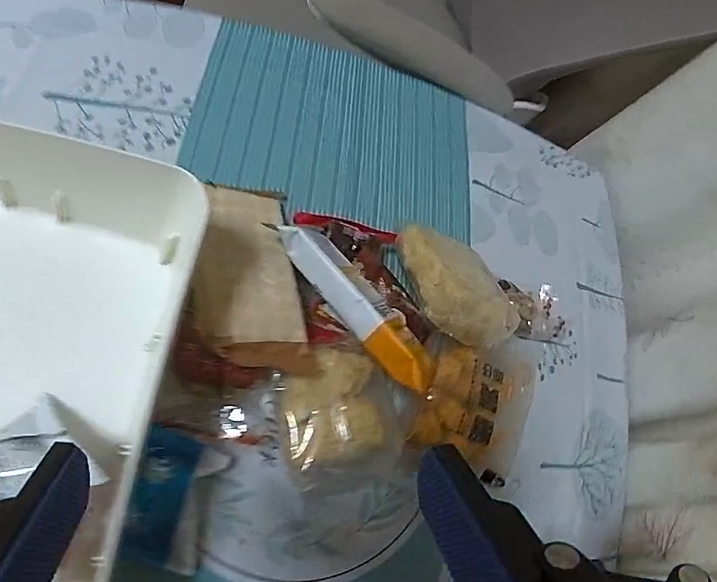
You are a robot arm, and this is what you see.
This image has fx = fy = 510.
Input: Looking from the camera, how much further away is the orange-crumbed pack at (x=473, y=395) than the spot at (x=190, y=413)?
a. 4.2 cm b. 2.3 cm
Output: a
